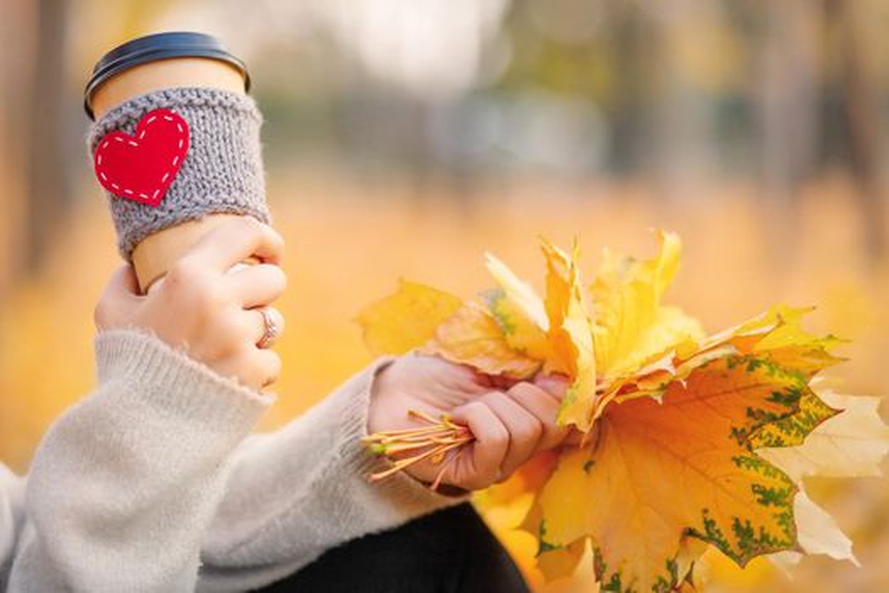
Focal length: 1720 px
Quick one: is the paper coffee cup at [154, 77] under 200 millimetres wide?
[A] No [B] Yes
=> B
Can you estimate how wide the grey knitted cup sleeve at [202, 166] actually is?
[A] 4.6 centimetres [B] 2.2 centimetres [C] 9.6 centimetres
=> C
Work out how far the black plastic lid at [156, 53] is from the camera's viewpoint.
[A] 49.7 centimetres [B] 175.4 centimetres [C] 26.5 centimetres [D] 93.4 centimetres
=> D
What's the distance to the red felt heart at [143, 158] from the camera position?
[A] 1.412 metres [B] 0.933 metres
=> B
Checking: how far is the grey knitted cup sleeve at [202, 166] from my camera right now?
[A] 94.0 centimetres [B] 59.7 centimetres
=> A
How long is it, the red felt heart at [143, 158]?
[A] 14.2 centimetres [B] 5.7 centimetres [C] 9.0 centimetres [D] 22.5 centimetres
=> B
